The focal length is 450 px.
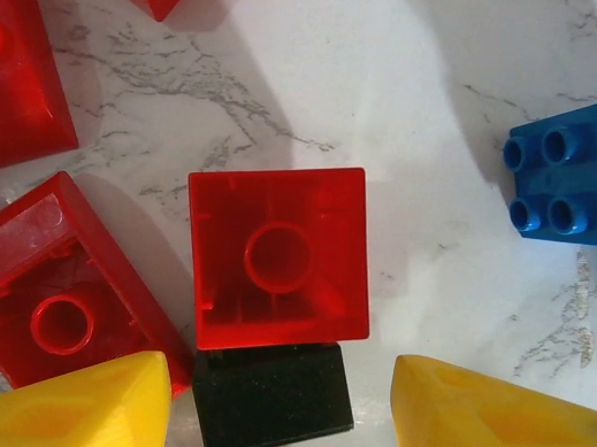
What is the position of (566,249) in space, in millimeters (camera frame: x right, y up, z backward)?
(78, -8, -134)

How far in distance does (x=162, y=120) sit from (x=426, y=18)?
77 mm

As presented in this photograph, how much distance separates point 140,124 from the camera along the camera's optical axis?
0.117 meters

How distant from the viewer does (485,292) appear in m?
0.131

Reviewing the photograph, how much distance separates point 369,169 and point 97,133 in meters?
0.073

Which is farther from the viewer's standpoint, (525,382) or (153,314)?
(525,382)

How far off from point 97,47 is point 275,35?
46 millimetres

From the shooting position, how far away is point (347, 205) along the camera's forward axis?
84 mm

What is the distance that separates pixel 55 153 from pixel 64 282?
1.40 inches

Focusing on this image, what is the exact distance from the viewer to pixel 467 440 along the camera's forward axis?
61 millimetres

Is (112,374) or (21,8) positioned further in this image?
(21,8)

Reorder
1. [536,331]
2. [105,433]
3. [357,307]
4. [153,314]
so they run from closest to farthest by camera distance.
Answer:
[105,433]
[357,307]
[153,314]
[536,331]

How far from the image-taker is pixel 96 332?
0.313 ft

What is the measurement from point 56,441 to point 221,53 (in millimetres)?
97

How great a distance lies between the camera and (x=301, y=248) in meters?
0.083

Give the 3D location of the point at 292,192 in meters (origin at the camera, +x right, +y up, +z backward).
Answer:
(-0.001, 0.006, -0.082)

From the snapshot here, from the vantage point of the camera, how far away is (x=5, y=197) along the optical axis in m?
0.112

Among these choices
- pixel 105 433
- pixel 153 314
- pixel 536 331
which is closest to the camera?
pixel 105 433

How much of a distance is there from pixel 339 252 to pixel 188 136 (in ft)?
0.190

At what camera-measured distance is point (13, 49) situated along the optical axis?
93 millimetres

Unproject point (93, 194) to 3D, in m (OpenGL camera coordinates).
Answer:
(-0.054, 0.008, -0.116)

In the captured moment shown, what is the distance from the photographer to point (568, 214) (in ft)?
0.369

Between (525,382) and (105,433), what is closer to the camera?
(105,433)
